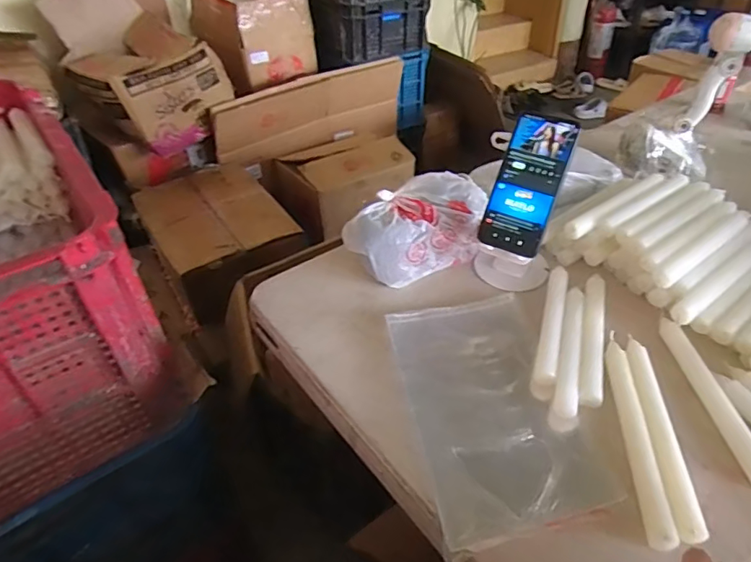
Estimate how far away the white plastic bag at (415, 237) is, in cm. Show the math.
Edges: (348, 249), (487, 196)
Actual size across the line of sight ≈ 18.8 cm
Apparent size = √((487 − 348)² + (249 − 196)²) = 149 px
Focal length ≈ 510 px
Distance = focal length × actual size ÷ apparent size = 510 × 18.8 ÷ 149 = 64.3 cm
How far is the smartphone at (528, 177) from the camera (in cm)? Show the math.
Edges: (551, 117), (504, 251)
Actual size across the line of sight ≈ 16.2 cm
Apparent size = √((551 − 504)² + (251 − 117)²) = 142 px
Distance = focal length × actual size ÷ apparent size = 510 × 16.2 ÷ 142 = 58.2 cm
